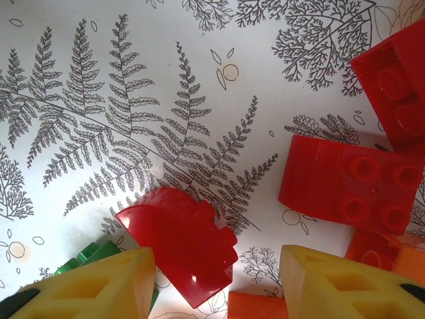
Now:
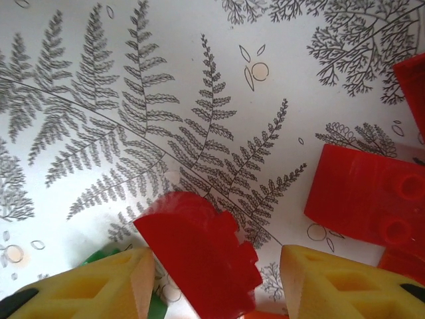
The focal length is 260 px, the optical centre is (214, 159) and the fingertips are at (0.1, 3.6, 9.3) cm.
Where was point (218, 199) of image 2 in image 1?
[199, 190]
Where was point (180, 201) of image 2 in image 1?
[163, 196]
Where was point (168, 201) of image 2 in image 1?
[152, 197]
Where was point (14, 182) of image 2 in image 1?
[14, 184]
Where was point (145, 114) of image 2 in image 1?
[129, 116]
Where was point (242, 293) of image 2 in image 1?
[224, 276]
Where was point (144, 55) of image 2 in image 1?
[126, 63]
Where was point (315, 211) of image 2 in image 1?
[289, 197]
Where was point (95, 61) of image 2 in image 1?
[82, 70]
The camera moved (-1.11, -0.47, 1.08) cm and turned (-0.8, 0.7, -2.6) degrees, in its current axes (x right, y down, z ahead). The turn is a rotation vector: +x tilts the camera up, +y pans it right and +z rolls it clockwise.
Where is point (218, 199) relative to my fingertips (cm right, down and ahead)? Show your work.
In image 1: (199, 190)
Lens distortion: small
With the camera's turn undone = (199, 190) rotated by (0.8, -0.7, 2.6) degrees = (195, 186)
Parallax in x = 195 - 218 = -23 px
Pixels from centre = 195 - 214 = -19 px
Depth = (focal length * move right - pixels from centre * move ahead) / parallax = (260 * (-1.11) - (-19) * 1.08) / (-23) = (-288.6 - (-20.52)) / (-23) = -268.08 / (-23) = 11.7 cm
Right of the camera = (x - centre x) * depth / focal length = (218 - 214) * 11.7 / 260 = 0.2 cm
Down from the camera = (y - centre y) * depth / focal length = (199 - 159) * 11.7 / 260 = 1.8 cm
Offset = (right, down, depth) - fingertips = (0.2, 1.8, 11.7) - (0.1, 3.6, 9.3) = (0.1, -1.8, 2.4) cm
Would the fingertips close on that exact spot? no
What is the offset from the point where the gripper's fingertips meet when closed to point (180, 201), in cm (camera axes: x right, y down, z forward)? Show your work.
In image 1: (163, 196)
Lens distortion: small
With the camera's turn undone = (163, 196) rotated by (0.8, -0.7, 2.6) degrees = (158, 190)
Parallax in x = 158 - 180 = -22 px
Pixels from centre = 158 - 214 = -56 px
Depth = (focal length * move right - pixels from centre * move ahead) / parallax = (260 * (-1.11) - (-56) * 1.08) / (-22) = (-288.6 - (-60.48)) / (-22) = -228.12 / (-22) = 10.4 cm
Right of the camera = (x - centre x) * depth / focal length = (180 - 214) * 10.4 / 260 = -1.4 cm
Down from the camera = (y - centre y) * depth / focal length = (201 - 159) * 10.4 / 260 = 1.7 cm
Offset = (right, down, depth) - fingertips = (-1.4, 1.7, 10.4) - (0.1, 3.6, 9.3) = (-1.5, -1.9, 1.1) cm
Would the fingertips close on that exact spot? no
